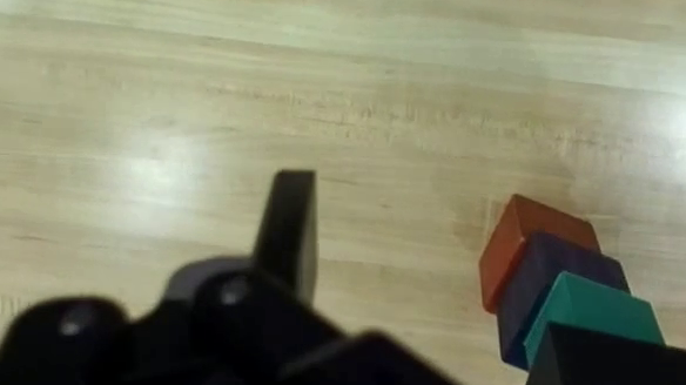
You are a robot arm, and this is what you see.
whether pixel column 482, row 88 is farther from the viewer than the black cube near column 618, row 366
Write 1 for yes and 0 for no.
1

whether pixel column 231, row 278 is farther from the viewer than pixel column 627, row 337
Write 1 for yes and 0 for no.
0

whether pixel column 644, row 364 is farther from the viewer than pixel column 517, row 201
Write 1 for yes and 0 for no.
0

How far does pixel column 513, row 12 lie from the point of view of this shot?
Its depth is about 44.4 cm.

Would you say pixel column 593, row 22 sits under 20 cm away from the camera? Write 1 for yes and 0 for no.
0

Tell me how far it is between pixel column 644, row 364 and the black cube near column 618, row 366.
About 1.2 cm apart.

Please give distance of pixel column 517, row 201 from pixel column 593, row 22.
It's about 11.0 cm.

